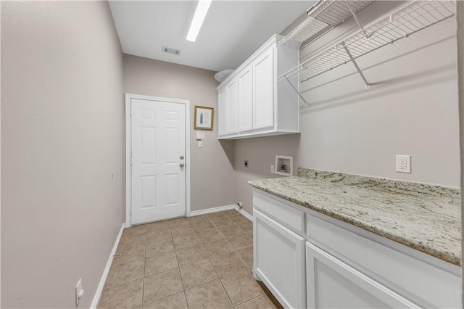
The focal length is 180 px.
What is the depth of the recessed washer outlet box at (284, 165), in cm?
219.5
